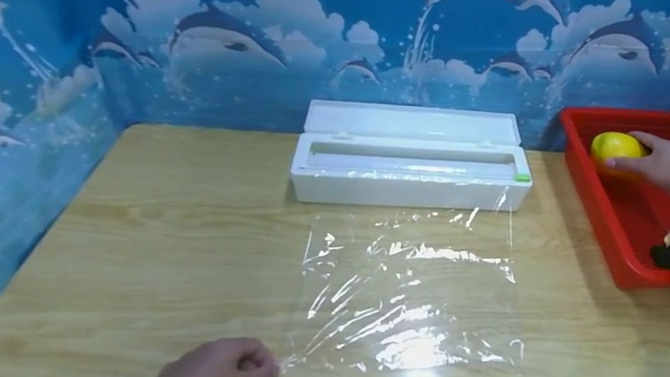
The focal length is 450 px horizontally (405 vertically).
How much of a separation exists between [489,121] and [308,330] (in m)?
0.42

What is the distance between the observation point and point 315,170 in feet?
2.14

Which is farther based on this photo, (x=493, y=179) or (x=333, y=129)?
(x=333, y=129)

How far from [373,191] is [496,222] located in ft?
0.62

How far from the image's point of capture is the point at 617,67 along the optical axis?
61.4 cm

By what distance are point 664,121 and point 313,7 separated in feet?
1.96

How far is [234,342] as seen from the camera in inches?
19.65

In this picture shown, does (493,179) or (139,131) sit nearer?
(493,179)

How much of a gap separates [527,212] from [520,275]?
0.13 meters

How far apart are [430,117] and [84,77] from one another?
48.8 centimetres

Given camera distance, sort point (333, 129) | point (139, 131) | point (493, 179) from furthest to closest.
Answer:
point (139, 131), point (333, 129), point (493, 179)

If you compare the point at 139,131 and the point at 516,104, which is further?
the point at 139,131

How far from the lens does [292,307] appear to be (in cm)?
58.8

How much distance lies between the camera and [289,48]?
66.4cm

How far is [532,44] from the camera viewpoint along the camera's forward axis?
58.9cm

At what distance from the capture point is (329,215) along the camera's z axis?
67.2 centimetres

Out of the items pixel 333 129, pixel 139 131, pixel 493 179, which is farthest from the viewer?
pixel 139 131

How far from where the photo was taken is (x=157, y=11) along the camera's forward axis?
647mm

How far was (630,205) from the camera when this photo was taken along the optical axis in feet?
2.21

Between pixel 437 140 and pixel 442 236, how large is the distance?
0.16 meters

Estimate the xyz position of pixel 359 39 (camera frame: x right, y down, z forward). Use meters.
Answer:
(0.033, -0.238, 0.630)

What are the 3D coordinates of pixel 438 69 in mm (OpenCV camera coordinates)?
(153, -198, 647)

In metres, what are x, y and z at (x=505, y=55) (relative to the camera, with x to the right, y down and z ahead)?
(0.248, -0.217, 0.608)
